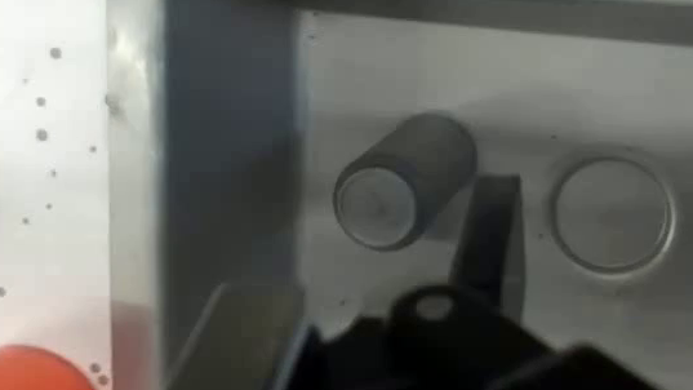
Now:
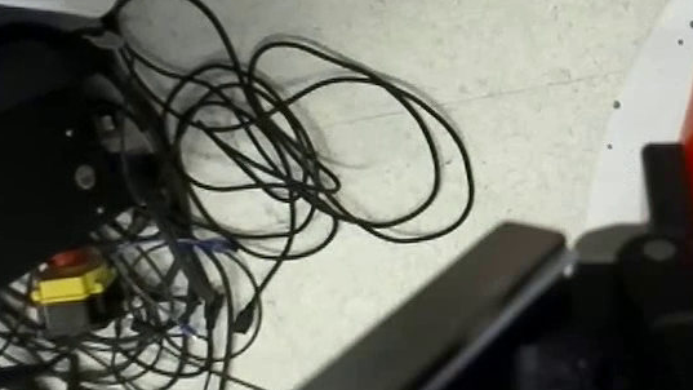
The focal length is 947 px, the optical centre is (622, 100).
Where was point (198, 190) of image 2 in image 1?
out of view
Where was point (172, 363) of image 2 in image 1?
out of view
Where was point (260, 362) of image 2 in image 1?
out of view
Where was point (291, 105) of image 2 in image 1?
out of view
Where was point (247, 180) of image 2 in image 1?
out of view
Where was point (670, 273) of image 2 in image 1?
on the gripper
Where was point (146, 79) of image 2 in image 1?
out of view
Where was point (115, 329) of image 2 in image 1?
out of view
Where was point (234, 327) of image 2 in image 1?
out of view
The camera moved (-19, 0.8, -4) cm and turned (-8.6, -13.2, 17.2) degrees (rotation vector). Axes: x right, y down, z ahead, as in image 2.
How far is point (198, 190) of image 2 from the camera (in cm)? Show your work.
In image 1: out of view, so can't triangulate
Depth by eye: about 116.3 cm
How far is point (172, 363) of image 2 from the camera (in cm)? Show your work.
In image 1: out of view, so can't triangulate
Depth by eye: about 128.1 cm
